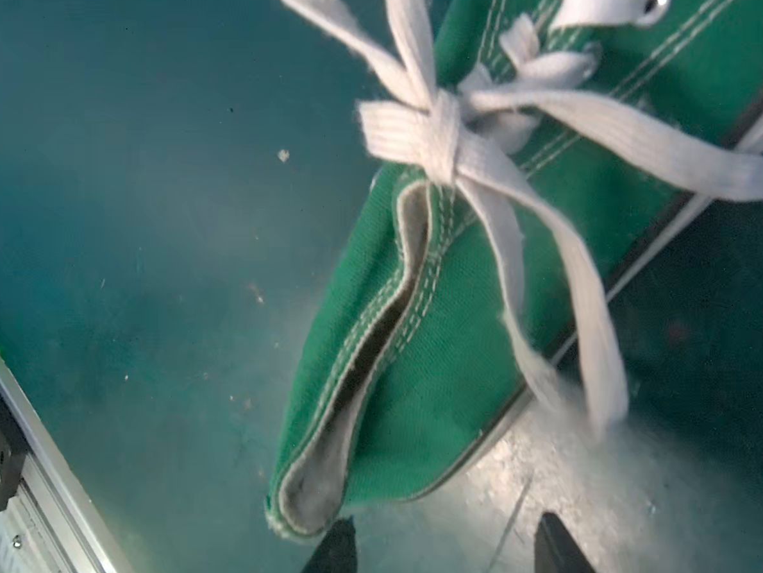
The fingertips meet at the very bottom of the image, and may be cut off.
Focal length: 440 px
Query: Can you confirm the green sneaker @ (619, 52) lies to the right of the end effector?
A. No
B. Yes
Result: B
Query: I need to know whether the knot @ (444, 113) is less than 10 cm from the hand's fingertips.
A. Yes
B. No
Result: A
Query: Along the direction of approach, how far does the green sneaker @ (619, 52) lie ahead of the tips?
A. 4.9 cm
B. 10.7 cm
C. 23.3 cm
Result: A
